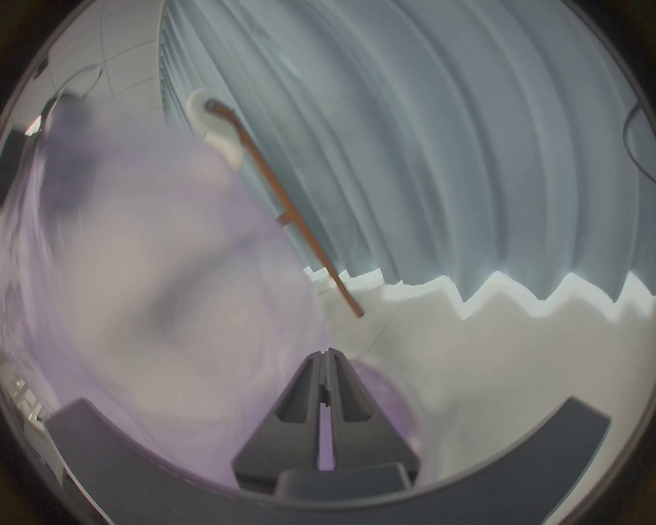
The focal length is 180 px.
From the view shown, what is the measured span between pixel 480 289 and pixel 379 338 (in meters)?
0.305

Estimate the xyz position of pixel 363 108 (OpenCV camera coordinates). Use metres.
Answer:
(0.083, -0.350, 0.320)

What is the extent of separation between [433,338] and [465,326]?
0.082 metres

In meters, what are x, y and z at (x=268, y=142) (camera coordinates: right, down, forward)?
(-0.219, -0.447, 0.562)

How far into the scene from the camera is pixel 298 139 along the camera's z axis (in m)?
0.501

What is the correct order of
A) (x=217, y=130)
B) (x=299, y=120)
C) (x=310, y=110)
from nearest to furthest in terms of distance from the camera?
1. (x=217, y=130)
2. (x=310, y=110)
3. (x=299, y=120)

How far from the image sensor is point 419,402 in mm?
258

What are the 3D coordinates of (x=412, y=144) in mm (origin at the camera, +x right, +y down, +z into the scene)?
(195, -271, 333)

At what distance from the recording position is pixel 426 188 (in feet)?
1.226

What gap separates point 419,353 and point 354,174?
47.2 cm

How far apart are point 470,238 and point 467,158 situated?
0.512ft

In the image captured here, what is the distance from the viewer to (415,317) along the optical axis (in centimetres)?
44.4

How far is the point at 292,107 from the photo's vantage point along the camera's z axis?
441 millimetres

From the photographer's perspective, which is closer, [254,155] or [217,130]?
[217,130]

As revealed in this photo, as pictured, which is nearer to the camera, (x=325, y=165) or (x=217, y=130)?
(x=217, y=130)

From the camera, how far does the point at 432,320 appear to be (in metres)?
0.403

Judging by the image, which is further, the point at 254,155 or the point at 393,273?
the point at 393,273

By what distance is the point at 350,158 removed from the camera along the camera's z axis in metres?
0.414

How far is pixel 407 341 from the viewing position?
0.397 metres

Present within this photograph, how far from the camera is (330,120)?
0.370 metres

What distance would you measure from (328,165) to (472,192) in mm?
409

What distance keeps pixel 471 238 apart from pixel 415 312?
25.3 cm

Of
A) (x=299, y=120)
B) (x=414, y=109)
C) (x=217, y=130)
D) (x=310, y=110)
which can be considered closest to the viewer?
(x=414, y=109)
